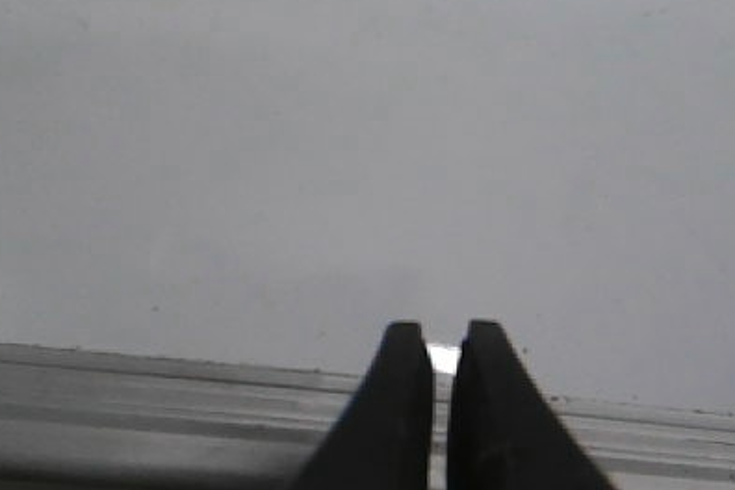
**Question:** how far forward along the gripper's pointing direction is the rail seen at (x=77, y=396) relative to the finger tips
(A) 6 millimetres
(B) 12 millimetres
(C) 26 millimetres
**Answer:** (C)

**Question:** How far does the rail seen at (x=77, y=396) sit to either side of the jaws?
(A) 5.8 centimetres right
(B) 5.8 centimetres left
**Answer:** (B)

